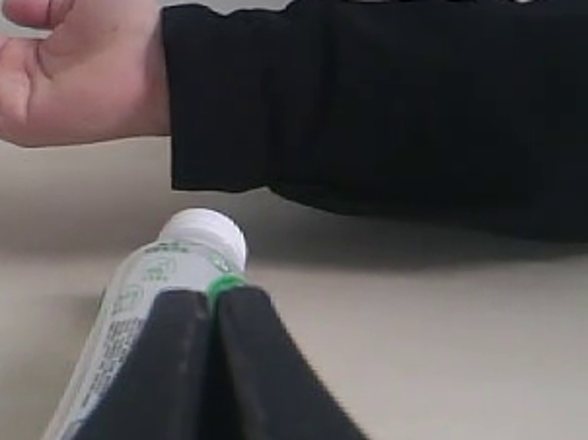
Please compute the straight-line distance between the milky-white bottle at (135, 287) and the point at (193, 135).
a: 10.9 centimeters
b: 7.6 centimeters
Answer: b
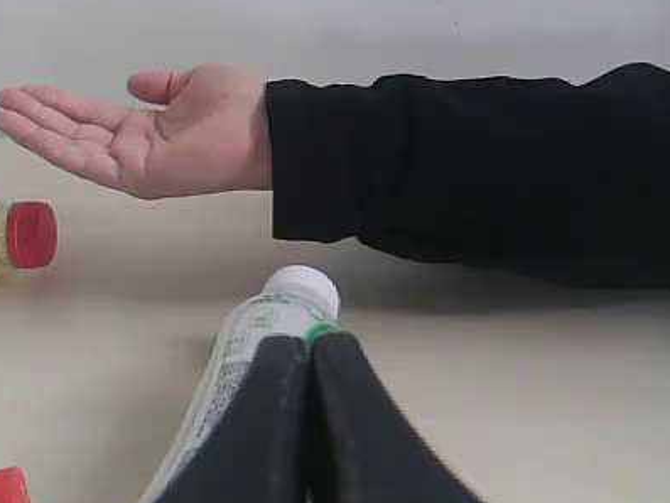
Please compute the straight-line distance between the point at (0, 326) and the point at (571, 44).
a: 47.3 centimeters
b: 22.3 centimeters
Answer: a
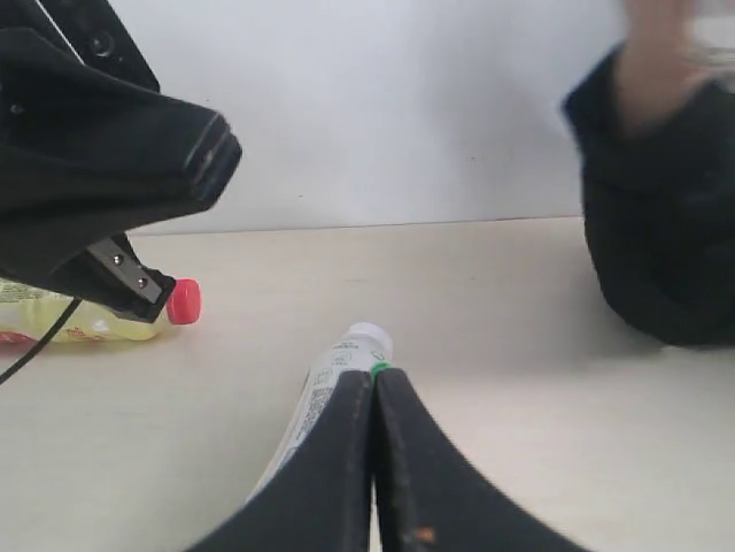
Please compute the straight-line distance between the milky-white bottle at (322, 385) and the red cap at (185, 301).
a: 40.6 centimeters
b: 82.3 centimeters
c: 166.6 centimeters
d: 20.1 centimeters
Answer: d
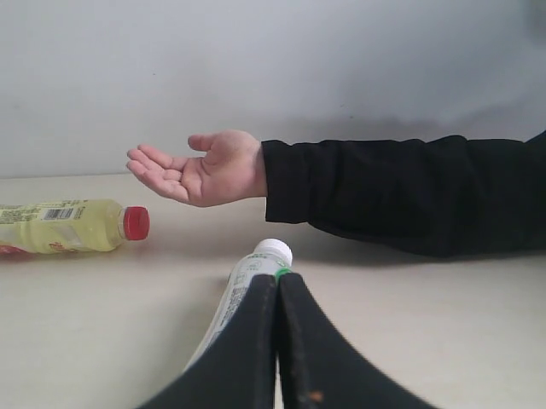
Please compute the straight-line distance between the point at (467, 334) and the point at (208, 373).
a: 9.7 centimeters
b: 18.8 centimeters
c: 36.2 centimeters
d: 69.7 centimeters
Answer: c
